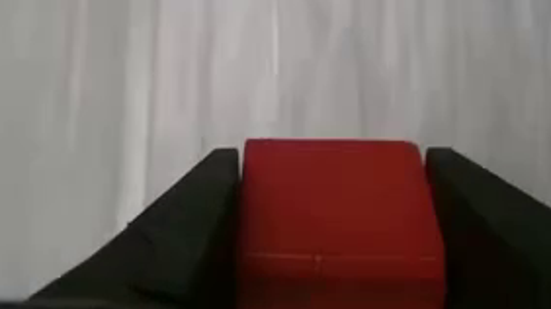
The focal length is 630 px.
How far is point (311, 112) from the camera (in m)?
0.129
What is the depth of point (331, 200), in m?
0.095
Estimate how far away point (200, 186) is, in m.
0.089
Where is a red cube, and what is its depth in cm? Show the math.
Pixel: (337, 259)
Edges: (239, 264), (444, 264)
Size in the image = 444 - 239 = 205 px
Physical size ≈ 2.8 cm
Distance from the camera = focal length * physical size / size in the image = 630 * 2.8 / 205 = 8.6 cm
